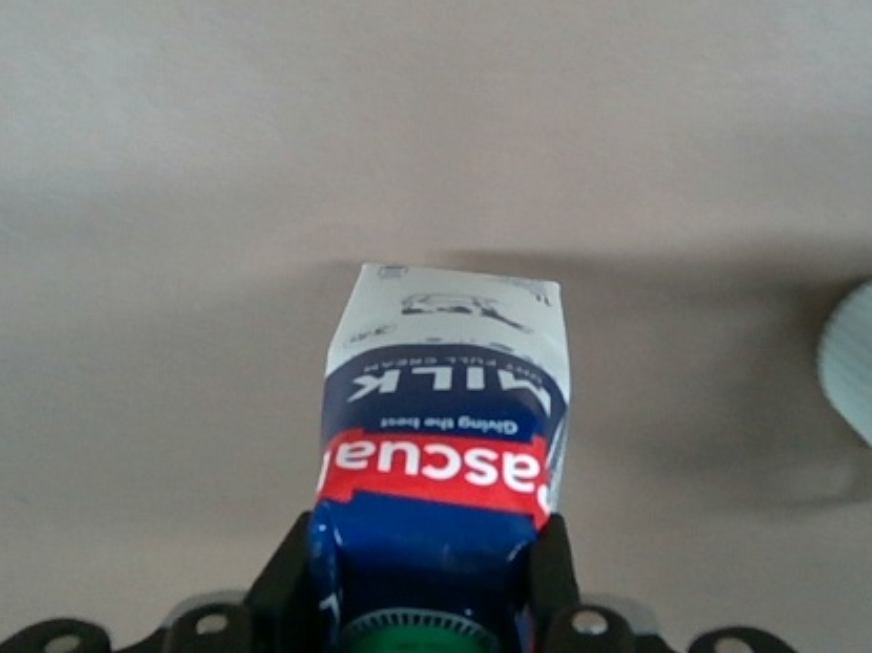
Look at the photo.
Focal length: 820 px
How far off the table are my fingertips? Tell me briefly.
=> The drop is 205mm.
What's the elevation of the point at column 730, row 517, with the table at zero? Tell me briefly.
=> It's 0mm up.
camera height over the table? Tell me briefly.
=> The camera is at 352mm.
